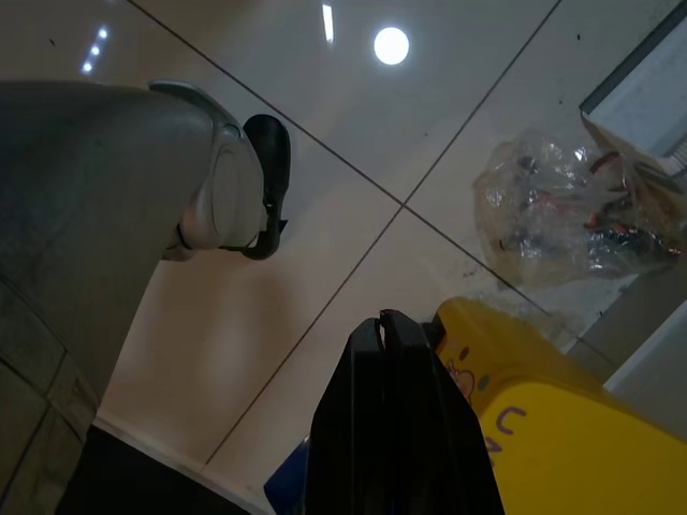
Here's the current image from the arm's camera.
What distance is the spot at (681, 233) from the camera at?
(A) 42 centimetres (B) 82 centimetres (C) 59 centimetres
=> (C)
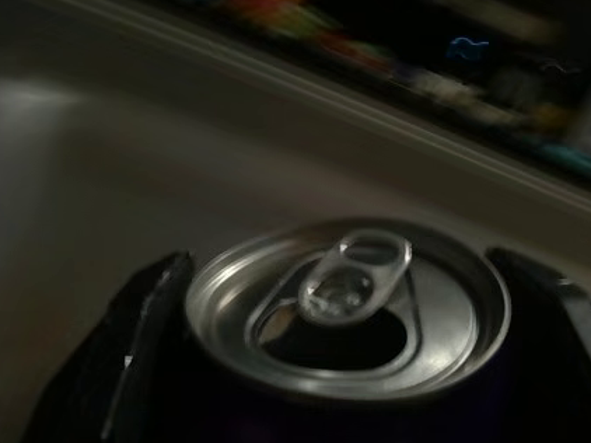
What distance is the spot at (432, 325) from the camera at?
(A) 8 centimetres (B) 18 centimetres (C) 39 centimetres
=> (A)
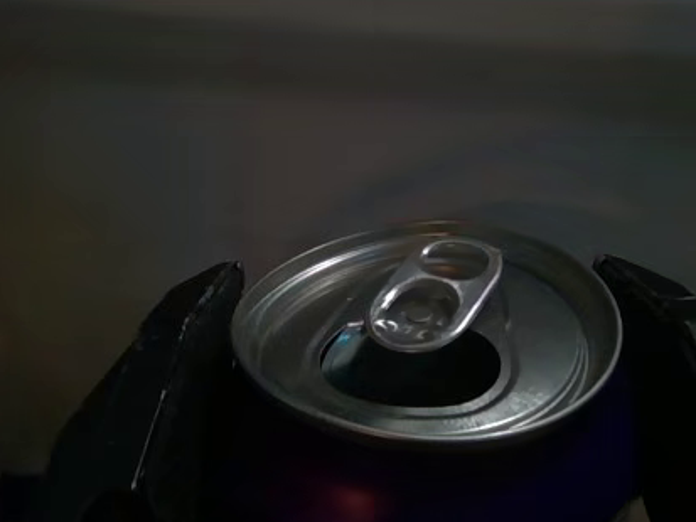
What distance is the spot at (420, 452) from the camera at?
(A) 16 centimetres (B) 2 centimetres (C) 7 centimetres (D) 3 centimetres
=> (C)
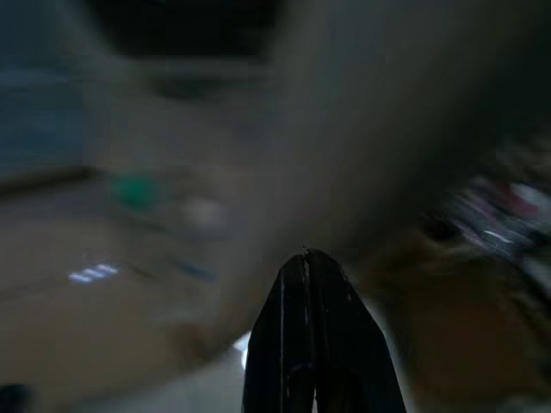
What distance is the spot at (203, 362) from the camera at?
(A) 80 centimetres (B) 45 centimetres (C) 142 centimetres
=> (A)
